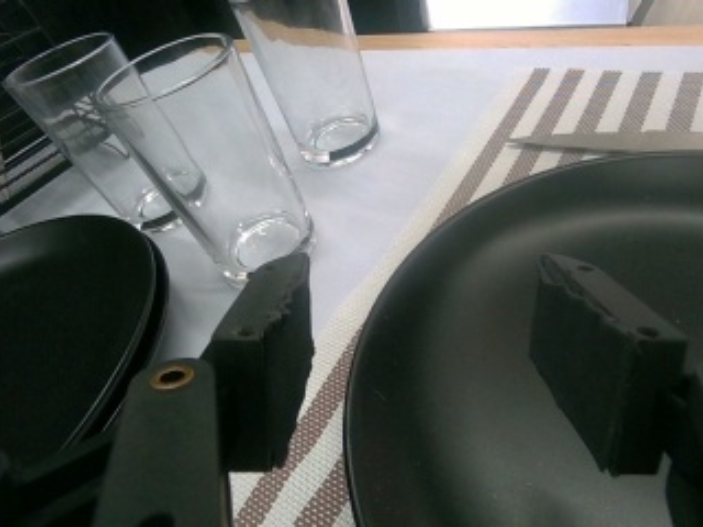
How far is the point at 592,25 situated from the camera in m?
1.533

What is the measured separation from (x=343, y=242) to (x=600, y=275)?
0.179 meters

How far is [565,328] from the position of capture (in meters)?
0.085

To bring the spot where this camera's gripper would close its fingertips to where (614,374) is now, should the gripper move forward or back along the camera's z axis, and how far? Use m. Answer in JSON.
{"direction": "back", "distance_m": 0.042}

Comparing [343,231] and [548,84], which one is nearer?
[343,231]

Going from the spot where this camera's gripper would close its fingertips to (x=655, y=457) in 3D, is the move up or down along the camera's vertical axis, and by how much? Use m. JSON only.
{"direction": "down", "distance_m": 0.024}

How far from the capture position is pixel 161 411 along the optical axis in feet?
0.205

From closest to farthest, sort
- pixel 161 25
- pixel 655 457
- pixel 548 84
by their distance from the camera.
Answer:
pixel 655 457, pixel 548 84, pixel 161 25

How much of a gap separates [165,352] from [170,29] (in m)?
1.307

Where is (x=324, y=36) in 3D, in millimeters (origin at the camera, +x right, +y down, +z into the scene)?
(-14, -122, 257)

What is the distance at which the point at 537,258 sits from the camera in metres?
0.197

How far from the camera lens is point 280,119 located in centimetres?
38.7

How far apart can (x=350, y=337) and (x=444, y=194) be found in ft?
0.330

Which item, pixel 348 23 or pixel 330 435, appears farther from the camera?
pixel 348 23

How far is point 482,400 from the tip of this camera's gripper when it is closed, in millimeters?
76

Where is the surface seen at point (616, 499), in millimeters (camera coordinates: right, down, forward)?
(77, 69, 134)

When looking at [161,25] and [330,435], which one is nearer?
[330,435]

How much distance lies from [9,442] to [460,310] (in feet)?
0.651

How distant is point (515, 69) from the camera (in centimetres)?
33.3

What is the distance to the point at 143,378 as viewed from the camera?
6.9 centimetres

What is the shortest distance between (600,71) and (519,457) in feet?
0.857

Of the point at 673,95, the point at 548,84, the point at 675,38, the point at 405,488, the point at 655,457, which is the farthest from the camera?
the point at 675,38

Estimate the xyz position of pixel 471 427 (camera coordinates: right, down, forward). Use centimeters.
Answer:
(4.1, 5.6, 16.1)

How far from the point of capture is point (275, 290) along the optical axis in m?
0.087

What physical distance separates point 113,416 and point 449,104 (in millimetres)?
269

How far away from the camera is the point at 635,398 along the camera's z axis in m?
0.068

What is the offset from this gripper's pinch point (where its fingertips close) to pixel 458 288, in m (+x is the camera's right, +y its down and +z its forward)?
(0.028, 0.004, 0.083)
